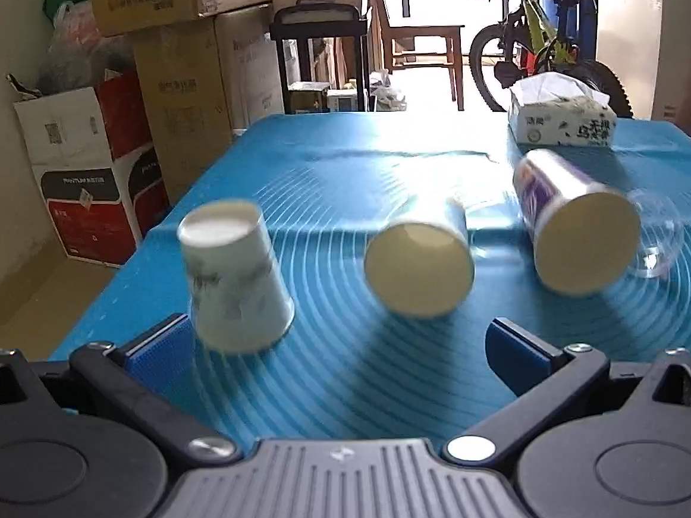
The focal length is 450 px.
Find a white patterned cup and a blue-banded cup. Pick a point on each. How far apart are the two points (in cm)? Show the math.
White patterned cup: at (232, 281), depth ≈ 24.4 cm
Blue-banded cup: at (420, 264), depth ≈ 26.0 cm
Difference in the image plane ≈ 10.8 cm
Depth difference = 26.0 - 24.4 = 1.6 cm
Distance = sqrt(difference in the image plane^2 + depth difference^2) = sqrt(10.8^2 + 1.6^2) = 10.9 cm
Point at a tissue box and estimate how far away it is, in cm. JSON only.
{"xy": [562, 119], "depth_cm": 49.0}
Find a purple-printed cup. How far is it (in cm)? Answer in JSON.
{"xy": [575, 229], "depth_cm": 25.9}
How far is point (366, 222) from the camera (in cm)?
39.0
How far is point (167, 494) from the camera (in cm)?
4.8
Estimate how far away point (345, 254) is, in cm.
35.1
